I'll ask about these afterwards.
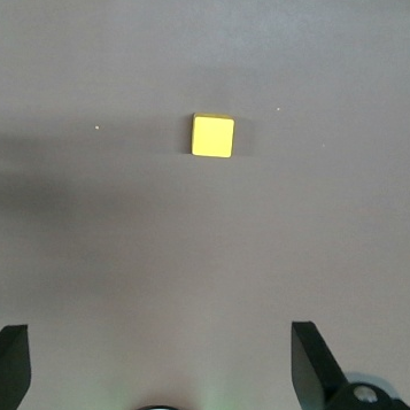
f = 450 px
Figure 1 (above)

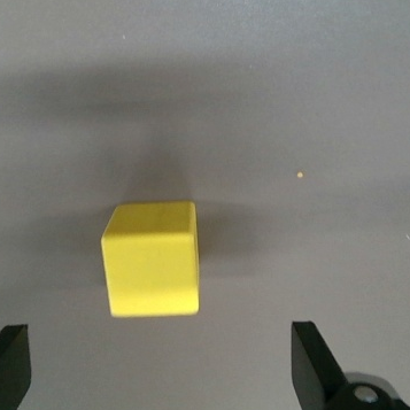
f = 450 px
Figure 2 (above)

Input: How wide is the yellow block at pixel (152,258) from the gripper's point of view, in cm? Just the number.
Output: 5.0
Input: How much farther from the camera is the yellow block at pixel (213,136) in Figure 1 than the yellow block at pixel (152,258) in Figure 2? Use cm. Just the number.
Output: 33.0
